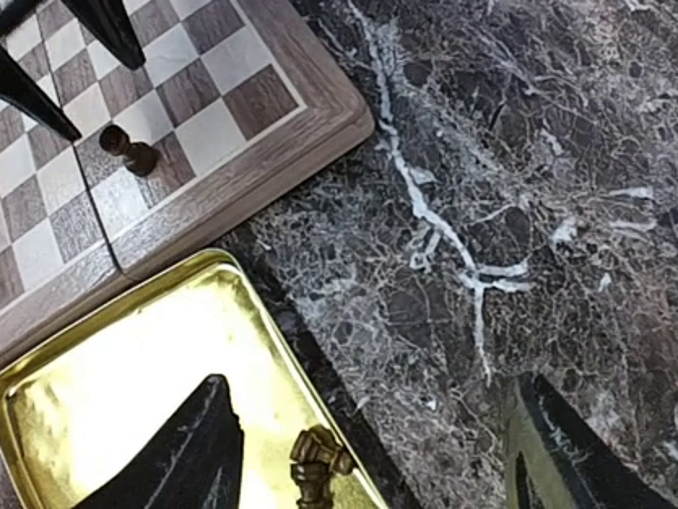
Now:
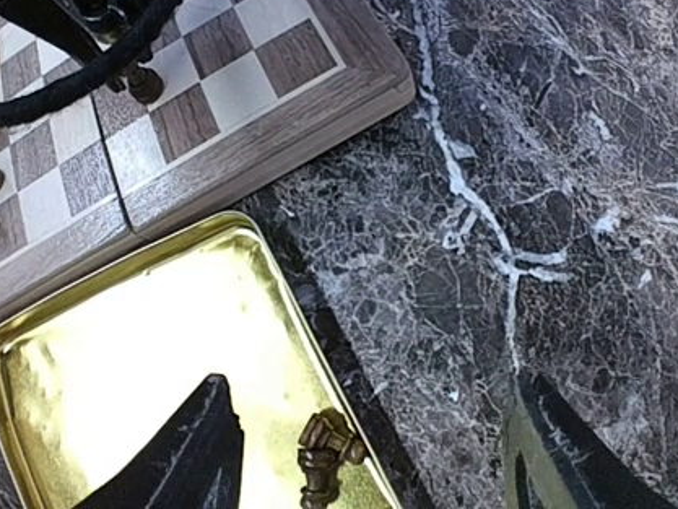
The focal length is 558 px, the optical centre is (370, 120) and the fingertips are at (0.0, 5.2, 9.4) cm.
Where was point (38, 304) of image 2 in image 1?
[39, 348]
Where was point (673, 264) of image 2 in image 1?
[631, 265]
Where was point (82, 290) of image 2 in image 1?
[79, 331]
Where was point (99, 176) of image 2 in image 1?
[87, 224]
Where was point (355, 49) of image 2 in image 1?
[314, 90]
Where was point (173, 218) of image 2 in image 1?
[158, 259]
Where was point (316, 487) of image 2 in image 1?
[311, 498]
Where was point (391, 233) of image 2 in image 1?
[361, 258]
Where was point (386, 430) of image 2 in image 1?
[371, 441]
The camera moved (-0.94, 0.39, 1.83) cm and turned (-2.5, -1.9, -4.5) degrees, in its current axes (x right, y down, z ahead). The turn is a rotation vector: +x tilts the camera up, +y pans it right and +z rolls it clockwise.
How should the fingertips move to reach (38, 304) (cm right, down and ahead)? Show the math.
Match in image 1: (39, 348)
Lens distortion: too large to triangulate
Estimated depth ~ 23.1 cm
Right of the camera ~ -16.4 cm
Down from the camera ~ 9.1 cm
From the fingertips = (right, down, depth) - fingertips = (-16.4, 9.1, 23.1) - (0.0, 5.2, 9.4) = (-16.4, 3.9, 13.7) cm
Between the fingers? no
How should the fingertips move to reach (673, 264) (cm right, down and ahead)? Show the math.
Match in image 1: (631, 265)
Lens distortion: too large to triangulate
Estimated depth ~ 21.7 cm
Right of the camera ~ 13.5 cm
Down from the camera ~ 6.4 cm
From the fingertips = (right, down, depth) - fingertips = (13.5, 6.4, 21.7) - (0.0, 5.2, 9.4) = (13.5, 1.2, 12.3) cm
Between the fingers? no
